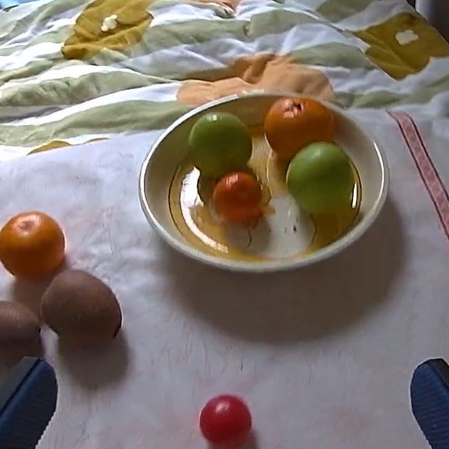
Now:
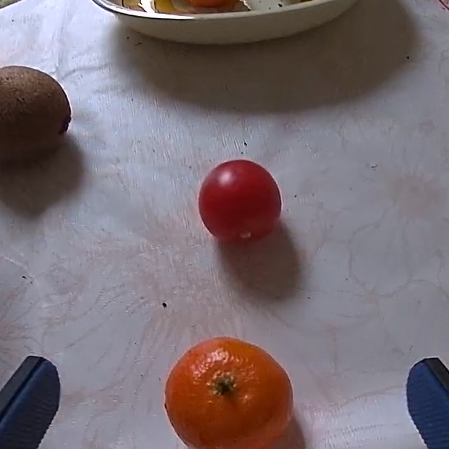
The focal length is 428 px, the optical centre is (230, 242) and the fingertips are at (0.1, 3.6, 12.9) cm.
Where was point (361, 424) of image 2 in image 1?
out of view
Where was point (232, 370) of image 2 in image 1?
out of view
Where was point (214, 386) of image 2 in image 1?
out of view
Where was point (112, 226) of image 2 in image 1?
[143, 412]
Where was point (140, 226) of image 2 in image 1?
[161, 417]
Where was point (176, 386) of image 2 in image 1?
out of view
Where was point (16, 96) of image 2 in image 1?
[81, 310]
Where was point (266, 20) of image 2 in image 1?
[274, 269]
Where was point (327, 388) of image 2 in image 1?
out of view
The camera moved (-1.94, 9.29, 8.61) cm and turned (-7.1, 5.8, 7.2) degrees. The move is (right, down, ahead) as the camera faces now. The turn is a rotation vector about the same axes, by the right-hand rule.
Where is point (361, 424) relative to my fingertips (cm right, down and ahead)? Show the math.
Match in image 1: out of view, so can't triangulate
Depth ≈ 12.9 cm
Right of the camera ≈ 4.4 cm
Down from the camera ≈ 6.1 cm
From the fingertips = (right, down, depth) − fingertips = (4.4, 6.1, 12.9) − (0.1, 3.6, 12.9) = (4.3, 2.5, 0.0) cm
Between the fingers? no
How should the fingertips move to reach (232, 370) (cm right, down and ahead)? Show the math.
Match in image 1: out of view, so can't triangulate
Depth ≈ 11.6 cm
Right of the camera = (x − centre x) × depth ÷ focal length = (232 − 230) × 11.6 ÷ 428 = 0.1 cm
Down from the camera = (y − centre y) × depth ÷ focal length = (370 − 242) × 11.6 ÷ 428 = 3.5 cm
From the fingertips = (right, down, depth) − fingertips = (0.1, 3.5, 11.6) − (0.1, 3.6, 12.9) = (0.0, -0.1, -1.3) cm
Between the fingers? yes
